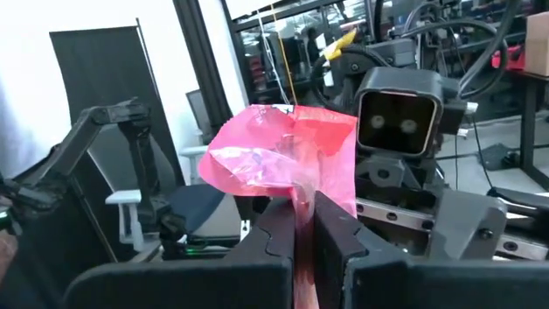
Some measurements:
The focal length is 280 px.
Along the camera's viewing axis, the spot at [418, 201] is 0.17 m out.
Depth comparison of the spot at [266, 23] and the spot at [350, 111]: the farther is the spot at [266, 23].
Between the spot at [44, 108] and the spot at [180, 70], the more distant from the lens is the spot at [180, 70].
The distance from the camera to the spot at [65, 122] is 1.78 m.
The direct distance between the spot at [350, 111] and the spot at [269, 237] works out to 0.18 m.
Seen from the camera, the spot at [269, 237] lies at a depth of 0.07 m.
